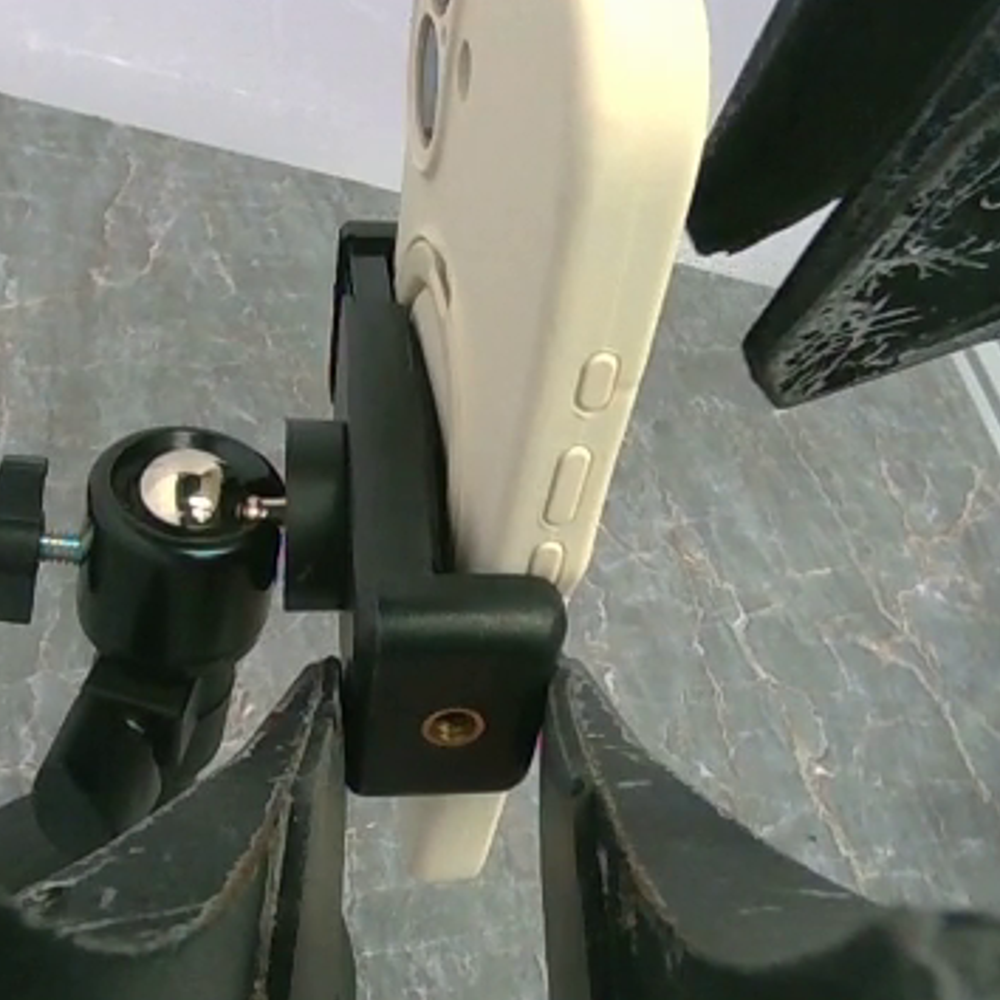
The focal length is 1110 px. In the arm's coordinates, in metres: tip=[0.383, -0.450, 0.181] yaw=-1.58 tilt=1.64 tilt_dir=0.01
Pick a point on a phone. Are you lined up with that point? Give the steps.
Phone: pixel (563, 29)
Where the gripper would land if lowered straight down: (450, 687)
Error right in the image ≈ -0.009 m (as if seen from straight overhead; perspective puts the point's pixel right of the landing spot)
Error up in the image ≈ 0.006 m
Image right, in the arm's axes = (cos(yaw), sin(yaw)) = (cos(-1.58), sin(-1.58)) = (-0.009, -1.000)
Image up, in the arm's axes = (-sin(yaw), cos(yaw)) = (1.000, -0.009)
Move = error right × image right + error up × image up = -0.009 × (-0.009, -1.000) + 0.006 × (1.000, -0.009) = (0.006, 0.009) m
Target = tip + move = (0.383, -0.450) + (0.006, 0.009) = (0.389, -0.441) m
Length of the move = √(0.006² + 0.009²) = 0.011 m
Lined up (within 0.02 m)? 0.011 < 0.02, so yes
